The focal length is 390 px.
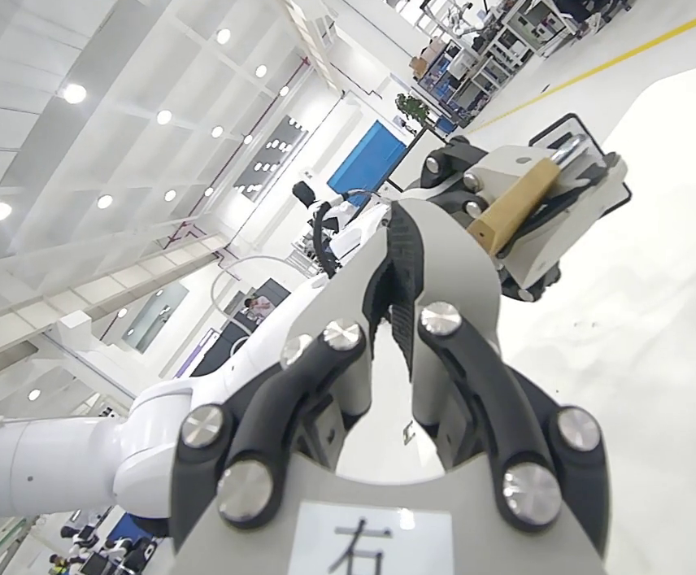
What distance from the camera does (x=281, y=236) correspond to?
7.076 metres

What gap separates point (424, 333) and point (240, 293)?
721.4cm

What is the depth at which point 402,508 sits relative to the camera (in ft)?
0.237

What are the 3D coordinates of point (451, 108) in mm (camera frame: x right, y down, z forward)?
(1670, -2807, 5638)

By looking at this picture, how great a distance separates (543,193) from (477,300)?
9.9 centimetres

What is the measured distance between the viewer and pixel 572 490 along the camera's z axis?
7.5cm

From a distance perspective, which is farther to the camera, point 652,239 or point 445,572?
point 652,239

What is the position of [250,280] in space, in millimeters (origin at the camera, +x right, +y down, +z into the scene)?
(-1643, -151, 7054)

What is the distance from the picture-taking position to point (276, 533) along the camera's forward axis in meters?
0.072

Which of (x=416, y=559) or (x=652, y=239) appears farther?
(x=652, y=239)

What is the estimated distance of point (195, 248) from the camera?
7.308 m

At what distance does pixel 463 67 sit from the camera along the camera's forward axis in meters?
5.316

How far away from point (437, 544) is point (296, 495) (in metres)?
0.026

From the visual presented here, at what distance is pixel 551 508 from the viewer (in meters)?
0.067

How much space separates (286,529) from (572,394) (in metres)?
0.334

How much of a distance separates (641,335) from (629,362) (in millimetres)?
25

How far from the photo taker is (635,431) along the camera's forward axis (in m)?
0.261

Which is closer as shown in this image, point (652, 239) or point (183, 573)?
point (183, 573)

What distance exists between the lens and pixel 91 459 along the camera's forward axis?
0.457 metres

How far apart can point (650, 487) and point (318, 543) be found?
0.261m

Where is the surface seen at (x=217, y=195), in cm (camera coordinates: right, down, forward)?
(-235.0, -171.2, 716.4)
